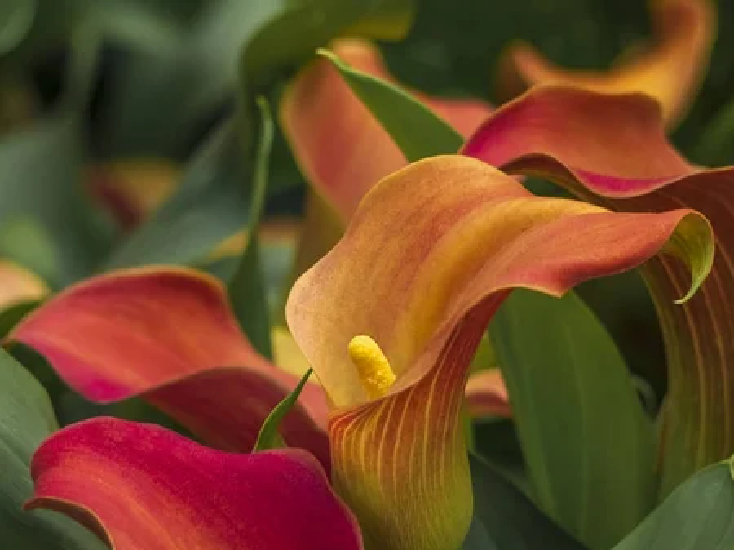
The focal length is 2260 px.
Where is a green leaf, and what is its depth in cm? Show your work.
Pixel: (574, 418)
Edges: (532, 294), (620, 539)
Span in pixels = √((620 - 532)² + (539 - 294)²) = 260 px
Physical span ≈ 5.6 cm
Distance from the camera = focal length × physical span / span in pixels = 2260 × 5.6 / 260 = 48.7 cm
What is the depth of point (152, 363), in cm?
46.4
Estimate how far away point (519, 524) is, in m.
0.474
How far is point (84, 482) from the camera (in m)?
0.391
